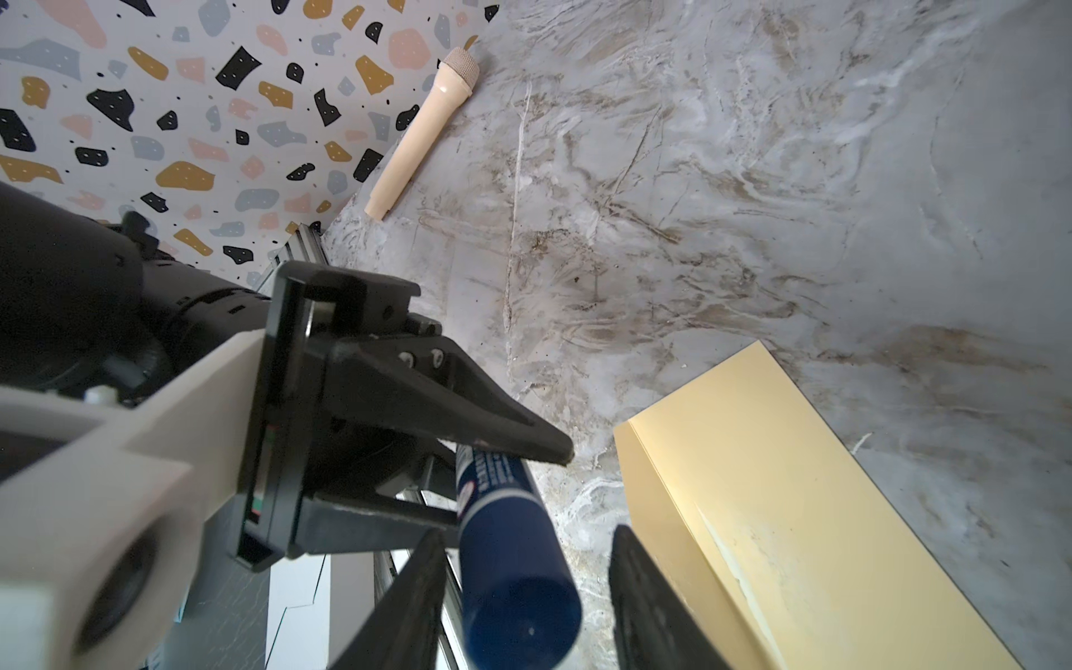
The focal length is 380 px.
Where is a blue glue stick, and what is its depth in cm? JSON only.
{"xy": [514, 573], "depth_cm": 7.7}
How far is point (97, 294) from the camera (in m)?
0.123
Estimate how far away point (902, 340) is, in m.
0.237
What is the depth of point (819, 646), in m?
0.218
